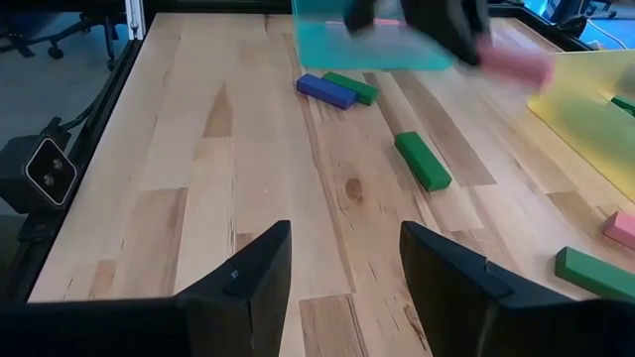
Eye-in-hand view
If the green block seen at (427, 168) is dragged toward the blue block seen at (316, 87), which side of the green block seen at (427, 168) trails, right or left? Answer: Right.
Relative to the green block seen at (427, 168), is a rightward gripper move in the camera view a move toward or away from it? Answer: Toward.
If you scatter-plot the objects' pixel coordinates on matplotlib's default y-up axes without inverting them, which of the green block seen at (427, 168) or the blue block seen at (316, 87) is plotted higher? Answer: The green block.
Using only one horizontal arrow key, which one, right or left, walks a crosshair from the blue block seen at (316, 87) onto the pink block seen at (618, 228)? Answer: Right.
Does a band rising from the image's bottom edge touch the blue block seen at (316, 87) before it touches the pink block seen at (618, 228)? Answer: No.
